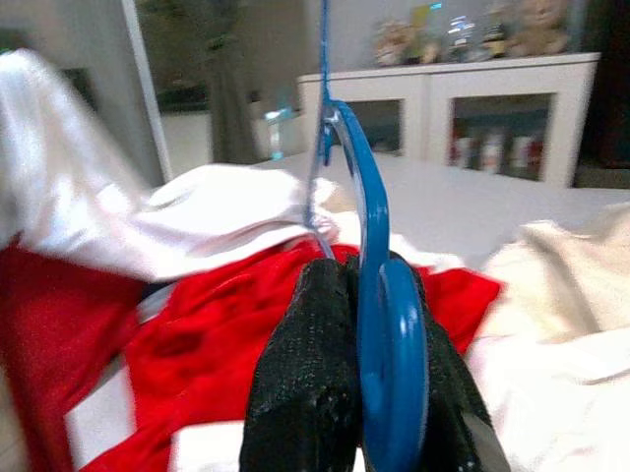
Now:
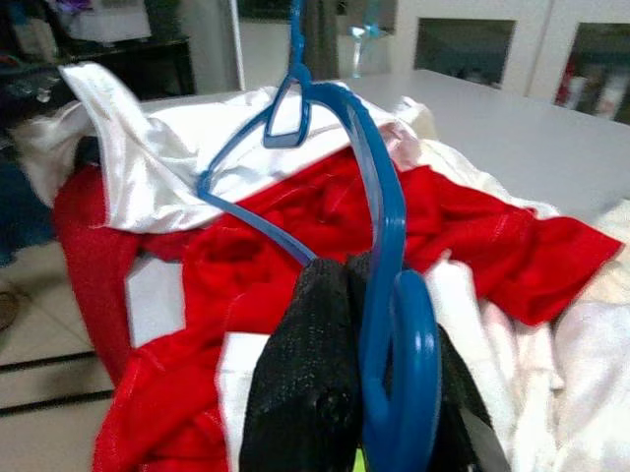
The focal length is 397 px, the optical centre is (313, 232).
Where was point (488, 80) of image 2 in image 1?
[391, 147]
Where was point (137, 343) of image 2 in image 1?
[84, 463]
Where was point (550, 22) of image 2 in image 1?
[431, 97]
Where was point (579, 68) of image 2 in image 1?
[464, 130]
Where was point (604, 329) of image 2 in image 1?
[498, 359]
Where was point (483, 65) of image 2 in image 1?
[385, 135]
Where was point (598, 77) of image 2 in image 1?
[479, 136]
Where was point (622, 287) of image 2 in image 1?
[509, 320]
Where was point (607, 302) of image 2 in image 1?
[498, 335]
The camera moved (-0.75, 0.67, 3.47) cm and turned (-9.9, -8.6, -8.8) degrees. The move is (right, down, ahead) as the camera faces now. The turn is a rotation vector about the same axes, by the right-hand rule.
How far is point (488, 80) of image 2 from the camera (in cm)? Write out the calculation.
In image 1: (391, 147)
Lens distortion: small
With the camera's turn undone = (391, 147) rotated by (9.9, 8.6, 8.8) degrees = (480, 85)
Disparity in x = 480 − 488 = -8 px, too small to triangulate
Depth ≈ 103.8 cm
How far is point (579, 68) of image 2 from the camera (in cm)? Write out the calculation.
In image 1: (464, 130)
Lens distortion: small
With the camera's turn undone = (464, 130) rotated by (9.9, 8.6, 8.8) degrees = (571, 75)
Disparity in x = 571 − 579 = -8 px, too small to triangulate
Depth ≈ 92.9 cm
